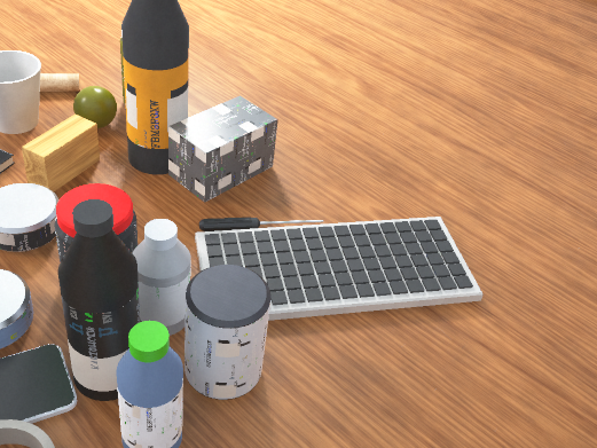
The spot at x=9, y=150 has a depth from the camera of 908 mm.
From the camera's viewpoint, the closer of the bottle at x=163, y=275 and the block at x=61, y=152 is the bottle.
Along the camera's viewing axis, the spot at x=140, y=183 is 888 mm out.
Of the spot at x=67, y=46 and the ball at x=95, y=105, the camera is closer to the ball at x=95, y=105.
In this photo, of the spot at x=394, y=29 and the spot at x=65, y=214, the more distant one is the spot at x=394, y=29.
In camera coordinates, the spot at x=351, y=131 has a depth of 1028 mm.
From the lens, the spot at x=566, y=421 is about 696 mm away.
